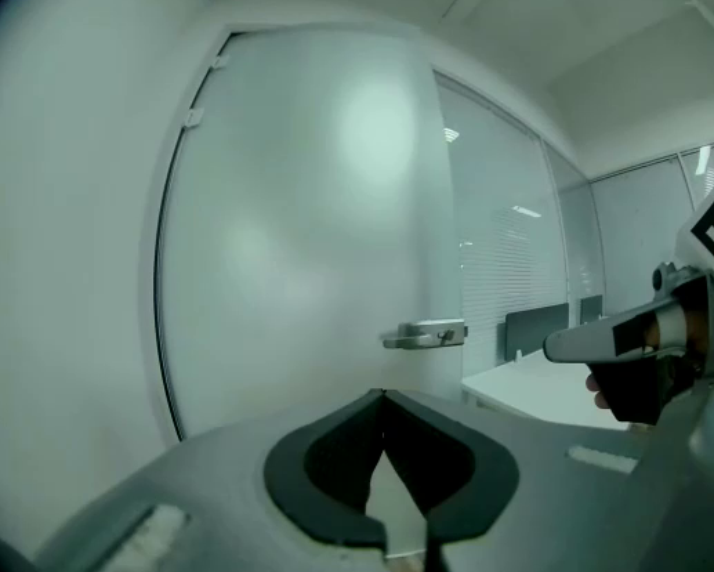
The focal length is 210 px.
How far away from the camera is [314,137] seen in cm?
63.1

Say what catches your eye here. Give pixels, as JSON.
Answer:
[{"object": "frosted glass door", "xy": [348, 148]}]

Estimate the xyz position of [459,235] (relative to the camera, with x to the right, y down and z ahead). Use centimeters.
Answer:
(41.5, -21.0, 77.9)

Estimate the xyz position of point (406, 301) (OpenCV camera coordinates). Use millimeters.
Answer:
(172, 55, 704)

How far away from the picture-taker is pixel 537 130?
107.4 cm

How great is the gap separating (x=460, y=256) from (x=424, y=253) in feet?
0.596

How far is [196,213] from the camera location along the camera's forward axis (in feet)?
1.722

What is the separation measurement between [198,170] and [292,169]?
299mm

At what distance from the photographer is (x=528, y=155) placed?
1.006 meters

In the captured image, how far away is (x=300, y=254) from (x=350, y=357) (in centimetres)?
35.0

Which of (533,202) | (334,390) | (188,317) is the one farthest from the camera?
(533,202)

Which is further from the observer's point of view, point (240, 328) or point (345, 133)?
point (345, 133)

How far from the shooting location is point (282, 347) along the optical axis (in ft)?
1.923

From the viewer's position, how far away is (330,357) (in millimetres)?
623

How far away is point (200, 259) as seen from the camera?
20.77 inches

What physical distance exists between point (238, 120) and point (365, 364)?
92.5 cm

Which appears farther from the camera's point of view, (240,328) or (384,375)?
(384,375)

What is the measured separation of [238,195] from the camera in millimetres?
562
